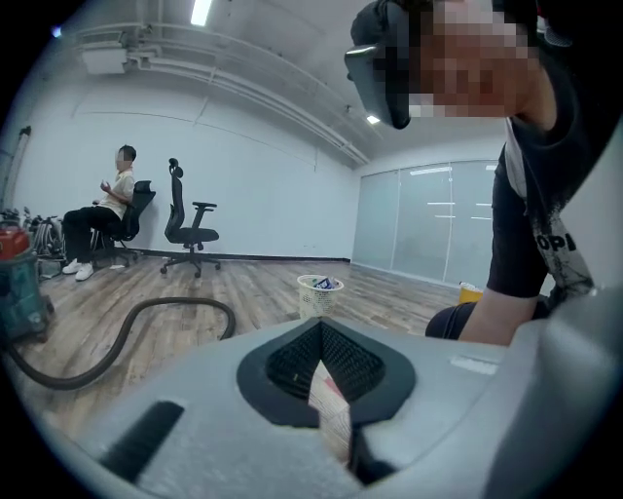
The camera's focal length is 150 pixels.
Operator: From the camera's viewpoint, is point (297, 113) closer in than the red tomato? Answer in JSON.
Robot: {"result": null}
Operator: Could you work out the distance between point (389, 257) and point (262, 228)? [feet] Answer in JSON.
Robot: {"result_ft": 9.0}
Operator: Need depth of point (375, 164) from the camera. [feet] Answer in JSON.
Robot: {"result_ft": 11.7}
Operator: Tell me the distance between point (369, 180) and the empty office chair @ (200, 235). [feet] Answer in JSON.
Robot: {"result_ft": 13.0}
